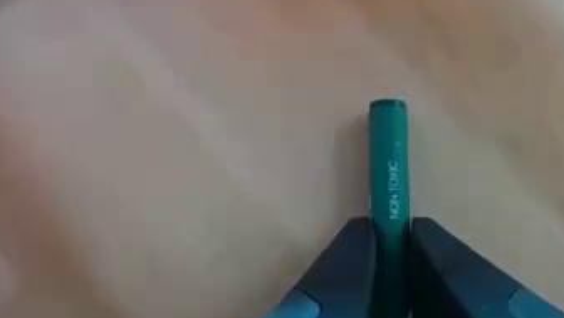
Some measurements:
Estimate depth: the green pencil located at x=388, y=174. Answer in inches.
approx. 4.0 in
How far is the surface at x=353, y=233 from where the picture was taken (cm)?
approx. 9.6 cm
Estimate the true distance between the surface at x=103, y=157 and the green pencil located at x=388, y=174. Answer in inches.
approx. 2.3 in
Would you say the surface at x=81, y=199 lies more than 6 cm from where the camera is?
yes
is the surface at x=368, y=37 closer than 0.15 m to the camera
yes
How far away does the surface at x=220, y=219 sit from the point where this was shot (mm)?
approx. 113 mm
